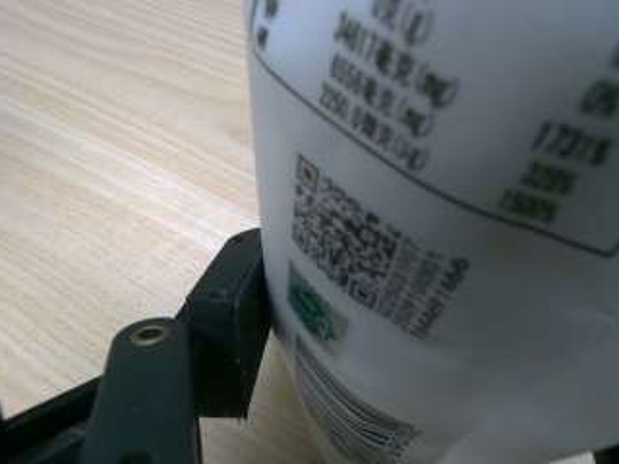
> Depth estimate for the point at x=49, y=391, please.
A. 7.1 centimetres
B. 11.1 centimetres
B
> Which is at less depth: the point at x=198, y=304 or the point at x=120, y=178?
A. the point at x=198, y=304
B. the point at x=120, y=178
A
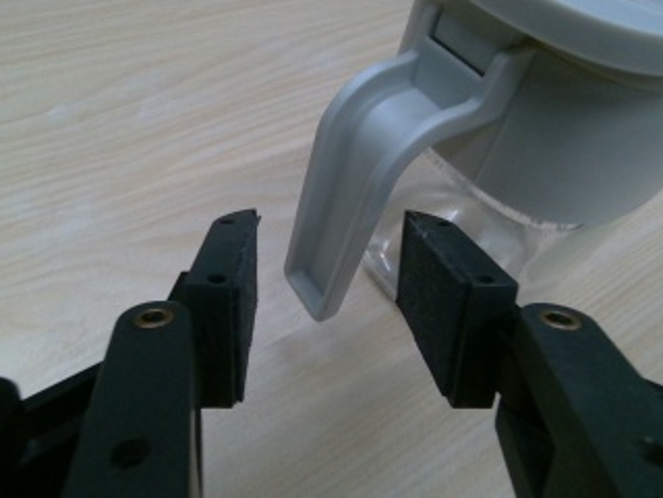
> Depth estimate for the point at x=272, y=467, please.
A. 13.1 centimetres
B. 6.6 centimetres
A
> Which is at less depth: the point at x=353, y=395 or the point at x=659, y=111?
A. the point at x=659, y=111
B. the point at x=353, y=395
A
